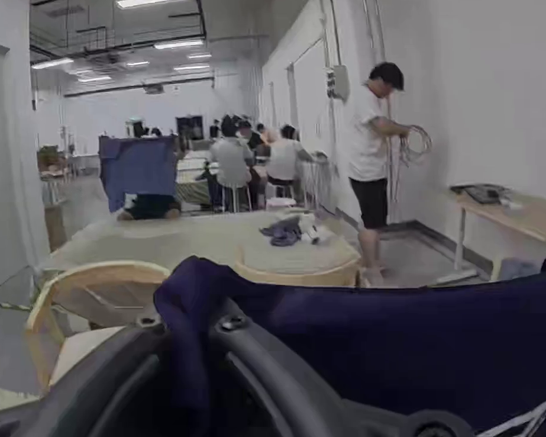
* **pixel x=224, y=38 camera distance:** 21.4 feet
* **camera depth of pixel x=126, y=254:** 6.6 feet
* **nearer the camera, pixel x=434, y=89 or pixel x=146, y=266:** Pixel x=146, y=266
